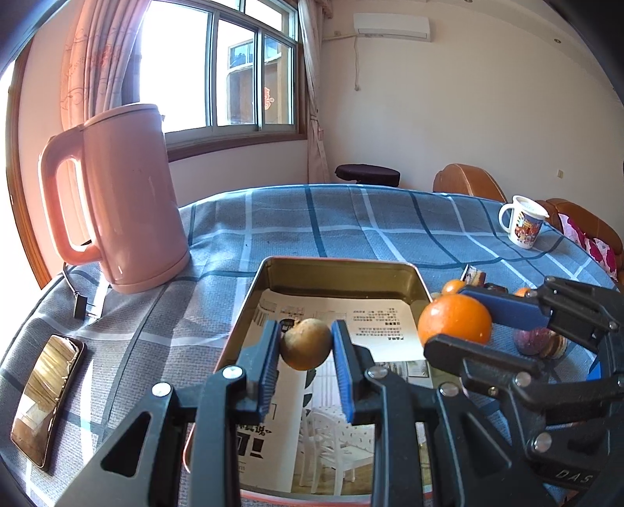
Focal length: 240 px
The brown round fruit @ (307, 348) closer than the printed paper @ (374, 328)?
Yes.
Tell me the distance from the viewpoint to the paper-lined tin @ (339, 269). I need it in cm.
It's about 23.5 cm away.
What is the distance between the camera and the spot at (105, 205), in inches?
Estimated at 7.8 in.
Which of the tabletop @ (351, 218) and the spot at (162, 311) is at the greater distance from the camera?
The tabletop @ (351, 218) is farther.
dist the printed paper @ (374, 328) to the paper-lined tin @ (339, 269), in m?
It comes to 0.067 m.
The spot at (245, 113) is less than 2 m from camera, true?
Yes.
